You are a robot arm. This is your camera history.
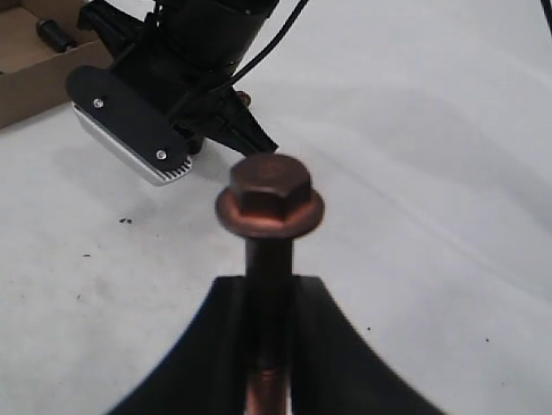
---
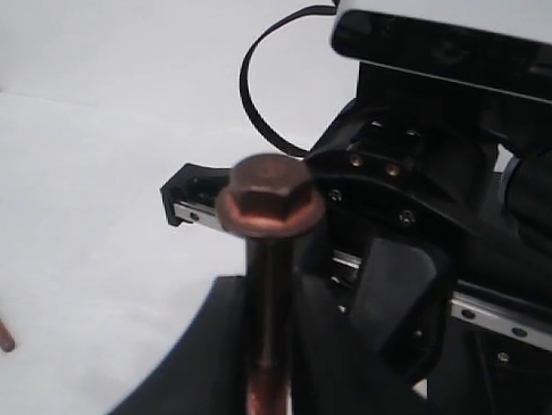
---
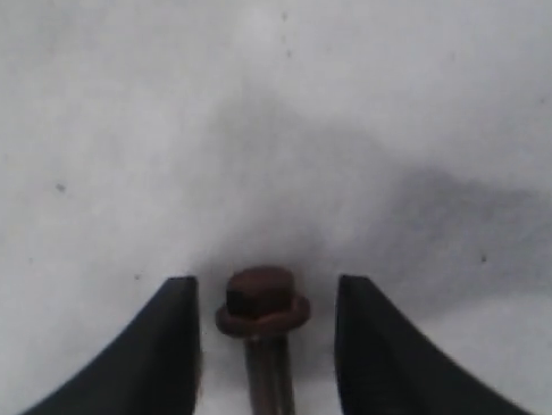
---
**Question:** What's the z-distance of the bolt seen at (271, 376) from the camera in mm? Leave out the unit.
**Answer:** 123

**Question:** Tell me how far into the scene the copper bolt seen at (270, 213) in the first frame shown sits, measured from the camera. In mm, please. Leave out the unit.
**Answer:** 99

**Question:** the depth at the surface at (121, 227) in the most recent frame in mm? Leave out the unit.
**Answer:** 125

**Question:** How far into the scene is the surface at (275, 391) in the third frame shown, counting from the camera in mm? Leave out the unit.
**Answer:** 124

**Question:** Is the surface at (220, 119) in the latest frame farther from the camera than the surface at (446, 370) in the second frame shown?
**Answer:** no

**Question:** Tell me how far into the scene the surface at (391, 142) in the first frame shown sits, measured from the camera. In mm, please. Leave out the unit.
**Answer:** 533

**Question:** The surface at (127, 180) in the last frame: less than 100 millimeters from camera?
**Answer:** no

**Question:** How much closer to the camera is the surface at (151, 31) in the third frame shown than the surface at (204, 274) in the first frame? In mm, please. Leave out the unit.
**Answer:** 259

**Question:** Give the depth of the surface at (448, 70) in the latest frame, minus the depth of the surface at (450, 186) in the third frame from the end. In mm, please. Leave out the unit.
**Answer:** -387

